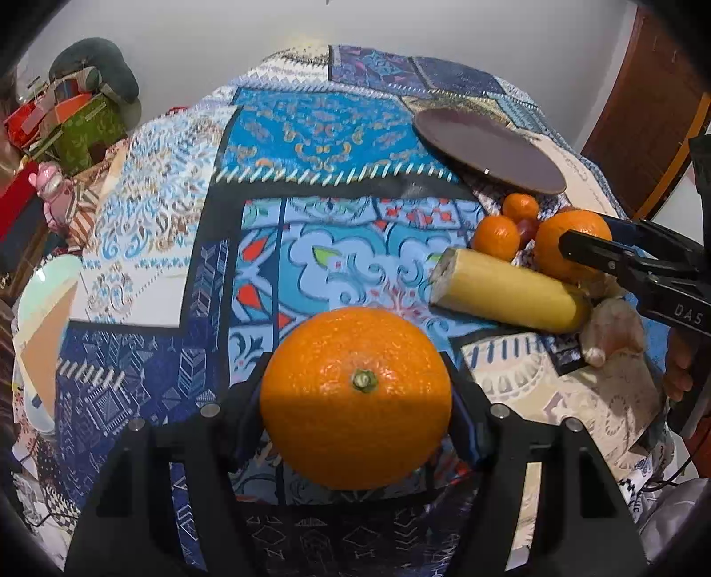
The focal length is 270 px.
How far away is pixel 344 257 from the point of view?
0.538ft

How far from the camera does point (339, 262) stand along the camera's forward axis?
16.2cm

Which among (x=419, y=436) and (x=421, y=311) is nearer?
(x=419, y=436)

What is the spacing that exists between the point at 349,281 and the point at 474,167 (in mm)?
160

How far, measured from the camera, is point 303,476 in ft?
0.24

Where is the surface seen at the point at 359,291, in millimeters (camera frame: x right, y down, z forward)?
(1, 3, 154)

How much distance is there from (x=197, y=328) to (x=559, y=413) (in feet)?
0.72

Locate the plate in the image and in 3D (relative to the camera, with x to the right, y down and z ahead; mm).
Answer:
(489, 151), at (160, -163, 274)

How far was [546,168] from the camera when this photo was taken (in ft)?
0.86

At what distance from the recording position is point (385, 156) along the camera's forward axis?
0.749 ft

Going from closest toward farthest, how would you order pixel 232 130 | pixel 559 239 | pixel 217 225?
pixel 559 239
pixel 217 225
pixel 232 130

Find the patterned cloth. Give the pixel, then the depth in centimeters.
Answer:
[311, 133], 24.1 centimeters

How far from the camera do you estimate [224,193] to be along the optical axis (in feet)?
0.62

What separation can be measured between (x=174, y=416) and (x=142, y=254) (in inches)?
4.82

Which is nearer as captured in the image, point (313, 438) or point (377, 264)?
point (313, 438)

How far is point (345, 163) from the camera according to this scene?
22.5cm

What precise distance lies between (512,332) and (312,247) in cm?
13.5

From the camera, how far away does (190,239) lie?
172mm

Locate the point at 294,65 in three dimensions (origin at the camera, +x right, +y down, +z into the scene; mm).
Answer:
(-111, -394, 360)
